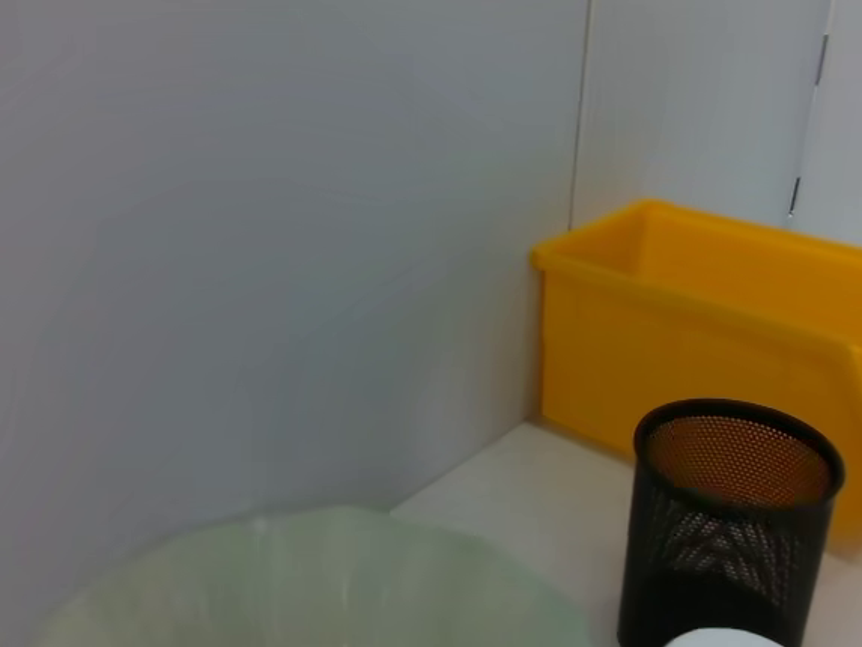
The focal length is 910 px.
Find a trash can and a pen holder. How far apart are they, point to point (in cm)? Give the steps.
Trash can: pixel (752, 334), depth ≈ 46.5 cm
Pen holder: pixel (734, 554), depth ≈ 35.3 cm
Offset in the image plane ≈ 9.3 cm
Depth offset = 46.5 − 35.3 = 11.2 cm
Distance = √(offset in the image plane² + depth offset²) = √(9.3² + 11.2²) = 14.6 cm
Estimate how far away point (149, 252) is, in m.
0.333
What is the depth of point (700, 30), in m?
0.627
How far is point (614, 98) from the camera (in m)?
0.562
